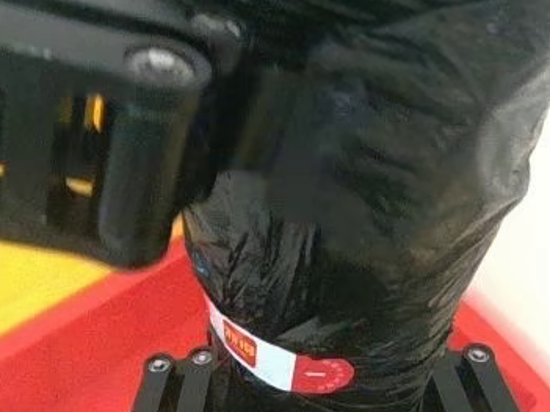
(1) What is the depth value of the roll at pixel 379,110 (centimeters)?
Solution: 7.2 cm from the camera.
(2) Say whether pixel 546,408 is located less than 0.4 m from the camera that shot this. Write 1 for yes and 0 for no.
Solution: 1
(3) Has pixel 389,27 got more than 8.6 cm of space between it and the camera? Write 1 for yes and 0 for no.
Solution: 0
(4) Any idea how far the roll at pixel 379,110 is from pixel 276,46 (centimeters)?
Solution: Around 1.4 cm, point to point.
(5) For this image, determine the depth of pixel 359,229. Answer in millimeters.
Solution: Estimated at 83 mm.
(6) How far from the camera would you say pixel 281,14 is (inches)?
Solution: Estimated at 2.7 in.
